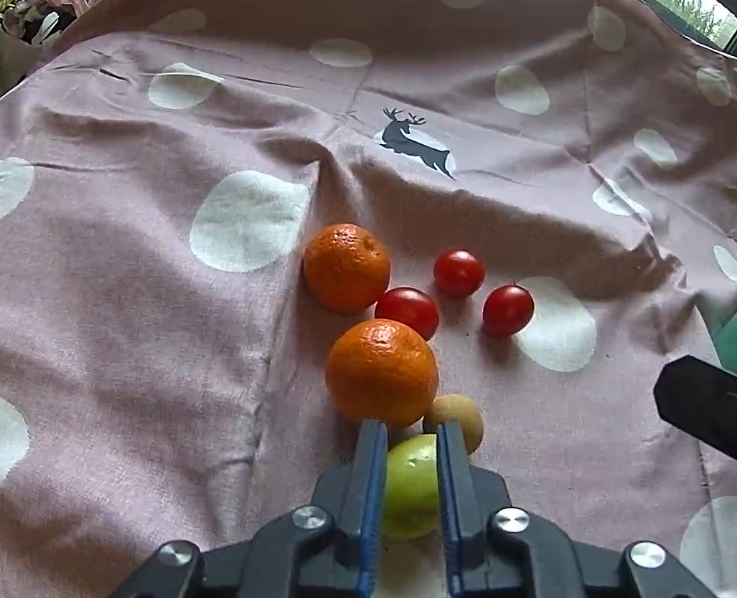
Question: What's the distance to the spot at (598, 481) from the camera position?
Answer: 188 mm.

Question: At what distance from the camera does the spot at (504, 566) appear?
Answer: 65 mm.

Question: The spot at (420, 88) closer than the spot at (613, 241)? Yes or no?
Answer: No.

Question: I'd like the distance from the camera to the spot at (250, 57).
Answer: 375 mm.

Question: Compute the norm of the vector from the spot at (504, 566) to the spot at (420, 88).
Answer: 415 mm.

